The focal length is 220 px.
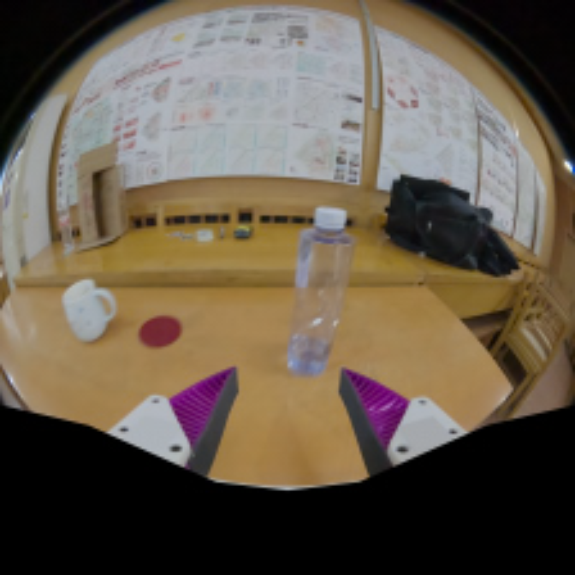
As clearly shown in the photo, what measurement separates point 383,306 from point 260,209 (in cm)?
64.7

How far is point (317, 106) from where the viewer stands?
699 millimetres

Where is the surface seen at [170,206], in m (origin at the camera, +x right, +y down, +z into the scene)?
(-0.508, -0.347, 0.835)

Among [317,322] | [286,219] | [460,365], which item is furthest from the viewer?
[286,219]

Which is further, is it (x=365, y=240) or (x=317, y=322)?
(x=365, y=240)

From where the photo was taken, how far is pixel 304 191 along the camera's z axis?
89.7 cm

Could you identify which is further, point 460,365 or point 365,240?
point 365,240

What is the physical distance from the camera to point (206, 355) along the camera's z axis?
33.4 centimetres

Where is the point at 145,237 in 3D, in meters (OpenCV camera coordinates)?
(-0.530, -0.183, 0.697)

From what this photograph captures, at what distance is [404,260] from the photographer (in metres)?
0.660

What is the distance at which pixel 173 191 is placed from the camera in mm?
811

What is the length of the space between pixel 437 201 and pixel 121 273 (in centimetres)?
97.7

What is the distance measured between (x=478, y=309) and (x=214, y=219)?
127.7 centimetres

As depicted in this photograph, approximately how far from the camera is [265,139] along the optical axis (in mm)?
756

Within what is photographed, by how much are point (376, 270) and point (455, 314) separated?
0.494m

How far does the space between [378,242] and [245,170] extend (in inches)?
23.60

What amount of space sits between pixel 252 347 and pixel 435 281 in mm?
597

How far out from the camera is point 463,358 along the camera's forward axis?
0.339m

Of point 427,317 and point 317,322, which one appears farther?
point 427,317

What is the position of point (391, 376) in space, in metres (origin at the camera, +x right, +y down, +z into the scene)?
(0.168, 0.145, 0.317)

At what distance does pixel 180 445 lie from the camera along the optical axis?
0.063m

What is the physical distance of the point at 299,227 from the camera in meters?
0.888

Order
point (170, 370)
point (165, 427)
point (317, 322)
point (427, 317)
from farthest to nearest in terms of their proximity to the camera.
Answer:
point (427, 317) > point (170, 370) > point (317, 322) > point (165, 427)
